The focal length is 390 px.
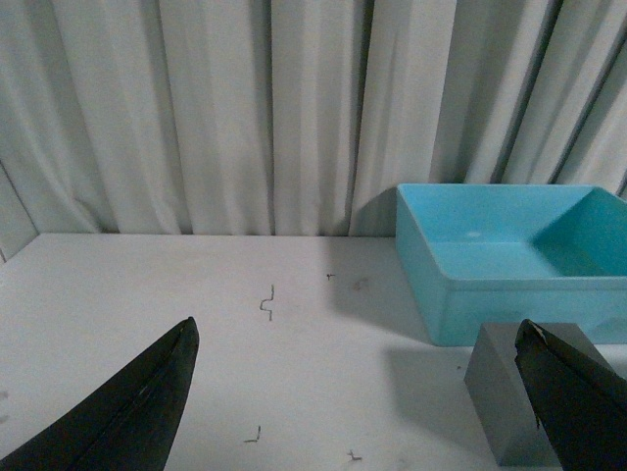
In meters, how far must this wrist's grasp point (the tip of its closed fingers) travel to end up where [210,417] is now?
0.32

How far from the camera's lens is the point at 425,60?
476 mm

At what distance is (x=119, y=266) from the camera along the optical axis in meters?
0.57

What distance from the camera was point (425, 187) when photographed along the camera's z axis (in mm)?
584

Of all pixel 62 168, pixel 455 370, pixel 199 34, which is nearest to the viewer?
pixel 455 370

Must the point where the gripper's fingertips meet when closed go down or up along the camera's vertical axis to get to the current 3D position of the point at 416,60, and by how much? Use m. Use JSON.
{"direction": "up", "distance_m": 0.243}

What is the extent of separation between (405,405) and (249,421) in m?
0.15

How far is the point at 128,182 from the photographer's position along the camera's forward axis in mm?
582

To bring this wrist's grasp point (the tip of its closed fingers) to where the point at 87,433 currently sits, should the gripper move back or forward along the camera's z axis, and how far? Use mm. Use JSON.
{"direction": "back", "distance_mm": 39}

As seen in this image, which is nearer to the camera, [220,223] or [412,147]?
[412,147]

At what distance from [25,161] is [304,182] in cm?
40.9

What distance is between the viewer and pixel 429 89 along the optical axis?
501 millimetres

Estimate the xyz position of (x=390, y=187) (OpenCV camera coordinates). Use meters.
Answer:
(0.116, -0.081, 0.591)

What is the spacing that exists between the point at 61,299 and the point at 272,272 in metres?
0.28

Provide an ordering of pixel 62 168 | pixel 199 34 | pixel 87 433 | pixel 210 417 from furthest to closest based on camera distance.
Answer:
pixel 62 168 → pixel 199 34 → pixel 210 417 → pixel 87 433

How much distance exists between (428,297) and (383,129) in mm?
232

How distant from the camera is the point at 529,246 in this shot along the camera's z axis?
630 millimetres

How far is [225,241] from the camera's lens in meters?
0.63

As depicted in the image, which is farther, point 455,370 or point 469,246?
point 469,246

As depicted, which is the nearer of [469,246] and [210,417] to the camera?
[210,417]

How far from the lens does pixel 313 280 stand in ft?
1.81

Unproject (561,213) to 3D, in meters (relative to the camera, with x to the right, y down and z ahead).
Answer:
(0.392, -0.044, 0.612)

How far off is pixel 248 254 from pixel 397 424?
1.098 ft

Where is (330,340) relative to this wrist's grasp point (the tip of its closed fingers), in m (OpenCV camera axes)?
(0.011, 0.094, 0.352)

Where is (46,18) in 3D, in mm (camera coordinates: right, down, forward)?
(-327, -273, 475)

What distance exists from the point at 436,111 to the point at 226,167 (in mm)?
302

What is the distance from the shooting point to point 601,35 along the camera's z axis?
464mm
